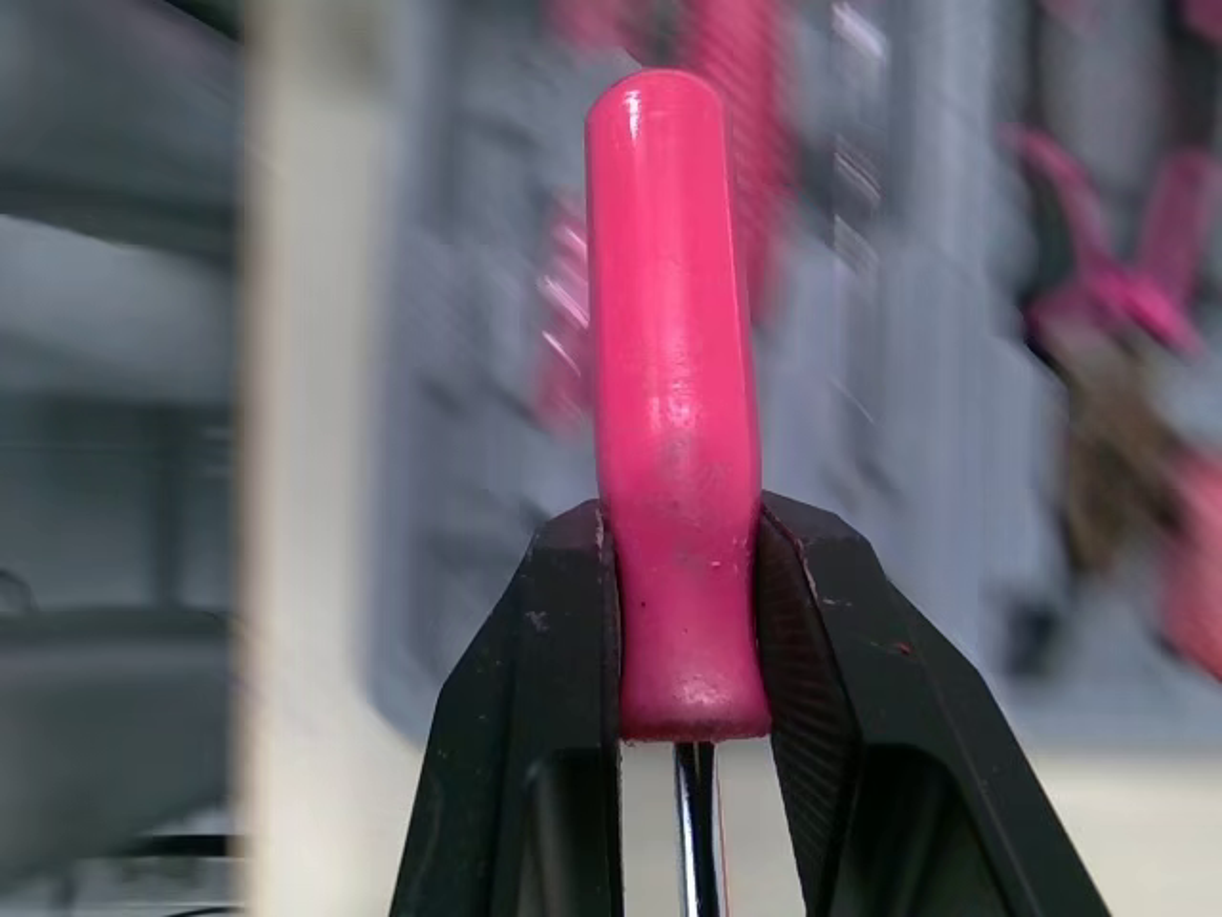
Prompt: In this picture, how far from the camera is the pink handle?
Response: 90 millimeters

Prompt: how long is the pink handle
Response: 82 millimeters

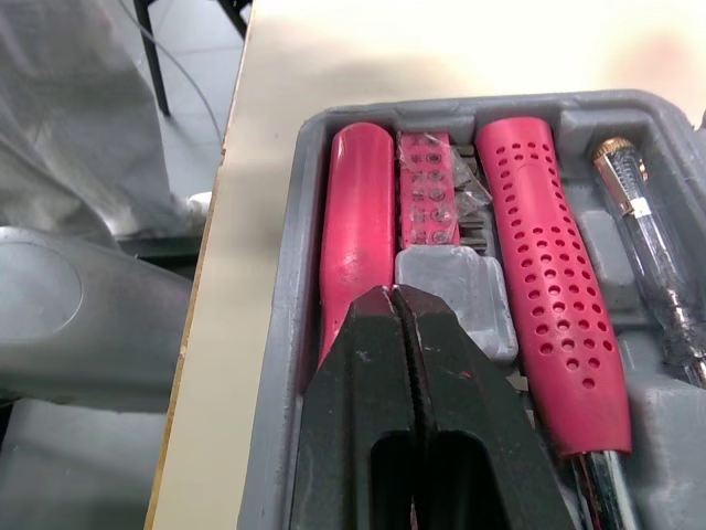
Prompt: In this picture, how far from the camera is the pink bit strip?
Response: 123 millimeters

